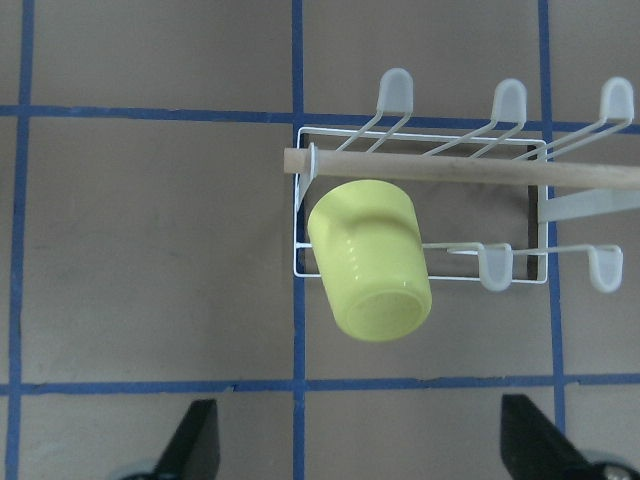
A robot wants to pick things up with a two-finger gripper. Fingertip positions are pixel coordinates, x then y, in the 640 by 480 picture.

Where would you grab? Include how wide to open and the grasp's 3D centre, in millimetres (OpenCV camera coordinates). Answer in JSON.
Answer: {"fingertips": [[304, 259], [439, 255]], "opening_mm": 75, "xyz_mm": [28, 10, 255]}

